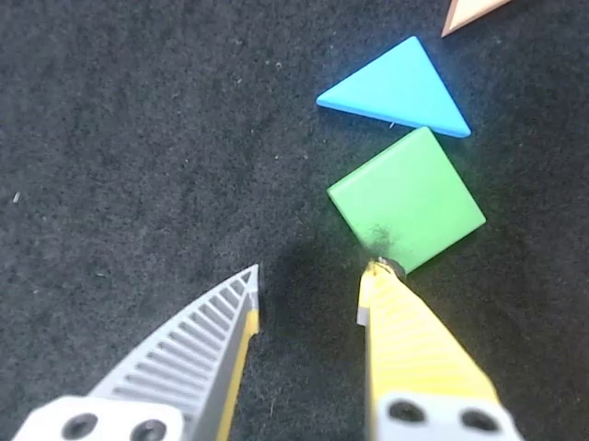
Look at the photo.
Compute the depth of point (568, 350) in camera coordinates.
About 5.4 inches
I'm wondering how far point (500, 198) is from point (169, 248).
About 4.2 inches
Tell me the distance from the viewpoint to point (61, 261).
About 5.3 inches
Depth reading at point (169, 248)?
About 5.3 inches
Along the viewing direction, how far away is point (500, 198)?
About 5.2 inches
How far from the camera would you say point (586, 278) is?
About 5.3 inches
